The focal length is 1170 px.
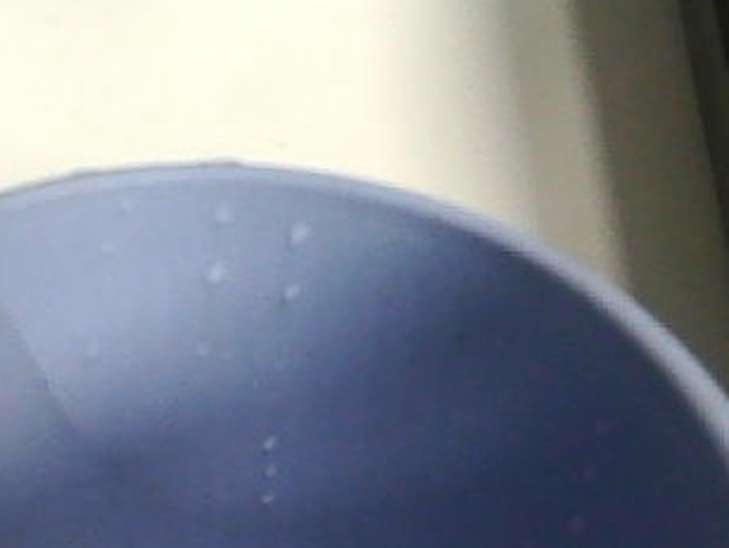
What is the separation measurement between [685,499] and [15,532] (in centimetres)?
6.3

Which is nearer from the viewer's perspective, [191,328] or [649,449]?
[649,449]

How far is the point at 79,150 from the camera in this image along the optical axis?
0.361 m

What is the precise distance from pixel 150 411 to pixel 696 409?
56 millimetres

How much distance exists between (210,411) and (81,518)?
0.018 m

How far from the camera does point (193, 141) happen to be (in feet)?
1.165

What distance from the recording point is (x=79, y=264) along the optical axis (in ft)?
0.373

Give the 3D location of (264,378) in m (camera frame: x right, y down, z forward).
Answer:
(-0.011, 0.011, 0.124)

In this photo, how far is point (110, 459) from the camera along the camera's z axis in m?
0.126

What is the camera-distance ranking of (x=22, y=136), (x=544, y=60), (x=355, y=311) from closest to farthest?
(x=355, y=311)
(x=544, y=60)
(x=22, y=136)

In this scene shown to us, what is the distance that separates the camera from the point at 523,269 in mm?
109

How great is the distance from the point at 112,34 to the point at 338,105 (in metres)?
0.076

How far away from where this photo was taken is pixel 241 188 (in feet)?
0.375

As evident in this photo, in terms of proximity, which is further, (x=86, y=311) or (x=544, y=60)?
(x=544, y=60)

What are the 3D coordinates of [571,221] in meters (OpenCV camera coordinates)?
(0.057, -0.014, 0.336)

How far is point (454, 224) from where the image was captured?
112 millimetres

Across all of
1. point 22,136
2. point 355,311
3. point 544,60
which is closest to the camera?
point 355,311

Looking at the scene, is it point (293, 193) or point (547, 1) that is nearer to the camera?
point (293, 193)

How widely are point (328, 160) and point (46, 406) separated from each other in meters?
0.236

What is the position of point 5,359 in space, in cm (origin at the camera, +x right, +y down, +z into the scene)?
(-3.6, 0.9, 11.3)

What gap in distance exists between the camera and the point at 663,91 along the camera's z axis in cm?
33.5

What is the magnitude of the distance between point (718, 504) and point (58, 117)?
304 mm

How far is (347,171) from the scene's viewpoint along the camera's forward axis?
347 mm
